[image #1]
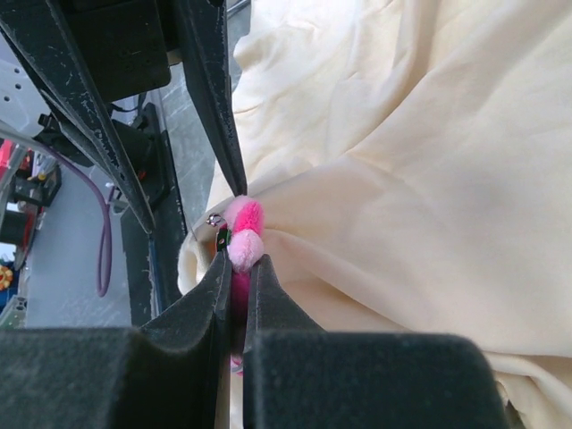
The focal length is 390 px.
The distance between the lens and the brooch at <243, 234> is 13.4 cm.
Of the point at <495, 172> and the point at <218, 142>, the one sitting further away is the point at <495, 172>.
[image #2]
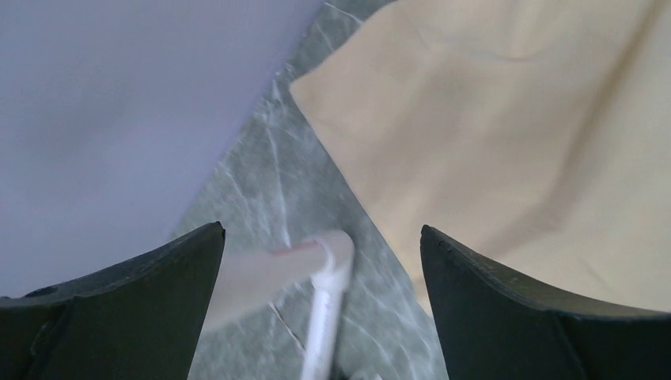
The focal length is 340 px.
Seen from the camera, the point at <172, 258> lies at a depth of 10.3 cm.
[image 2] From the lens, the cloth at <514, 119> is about 23.8 cm away.
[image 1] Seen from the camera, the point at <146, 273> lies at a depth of 45.6 cm.
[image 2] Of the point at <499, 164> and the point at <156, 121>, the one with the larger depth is the point at <156, 121>.
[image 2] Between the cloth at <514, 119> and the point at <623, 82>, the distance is 6.3 cm.
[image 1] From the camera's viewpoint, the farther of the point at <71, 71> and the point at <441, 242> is the point at <441, 242>.
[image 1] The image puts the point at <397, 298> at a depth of 22.5 cm.
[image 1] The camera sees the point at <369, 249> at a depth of 25.2 cm.
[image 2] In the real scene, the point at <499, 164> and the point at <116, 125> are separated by 29.4 cm, point to point.
